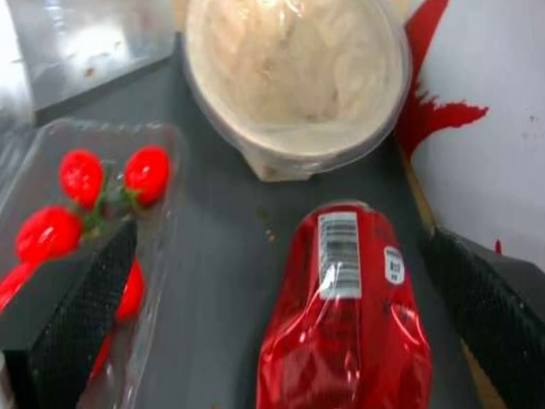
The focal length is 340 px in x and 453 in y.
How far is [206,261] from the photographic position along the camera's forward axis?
21.5 centimetres

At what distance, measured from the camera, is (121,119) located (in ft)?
0.921

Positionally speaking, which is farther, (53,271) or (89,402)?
(89,402)

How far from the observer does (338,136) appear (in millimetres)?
187

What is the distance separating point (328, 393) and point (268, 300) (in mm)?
74

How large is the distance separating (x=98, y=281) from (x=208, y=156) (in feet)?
0.595

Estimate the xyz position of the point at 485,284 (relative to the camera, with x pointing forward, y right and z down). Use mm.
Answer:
(91, 54, 15)

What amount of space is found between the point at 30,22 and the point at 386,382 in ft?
0.892

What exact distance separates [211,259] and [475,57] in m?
0.166

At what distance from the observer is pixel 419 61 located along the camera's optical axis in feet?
0.799

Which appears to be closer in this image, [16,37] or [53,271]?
[53,271]

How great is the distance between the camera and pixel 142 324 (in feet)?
0.605

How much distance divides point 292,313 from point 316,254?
2.4 cm

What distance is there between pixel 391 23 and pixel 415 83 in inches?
1.40

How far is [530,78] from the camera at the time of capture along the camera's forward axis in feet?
0.481

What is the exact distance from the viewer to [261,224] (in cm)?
23.4

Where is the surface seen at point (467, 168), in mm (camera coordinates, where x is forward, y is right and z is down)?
(189, 103, -14)

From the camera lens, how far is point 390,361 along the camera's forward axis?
14.2 centimetres

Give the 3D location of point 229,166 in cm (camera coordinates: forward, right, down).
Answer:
(26.1, -3.3, -2.1)

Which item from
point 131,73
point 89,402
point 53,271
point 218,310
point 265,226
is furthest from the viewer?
point 131,73

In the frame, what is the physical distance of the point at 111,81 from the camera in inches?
11.75

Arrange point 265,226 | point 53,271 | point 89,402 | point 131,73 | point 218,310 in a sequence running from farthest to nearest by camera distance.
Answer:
point 131,73, point 265,226, point 218,310, point 89,402, point 53,271

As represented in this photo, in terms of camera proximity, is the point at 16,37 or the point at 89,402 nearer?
the point at 89,402
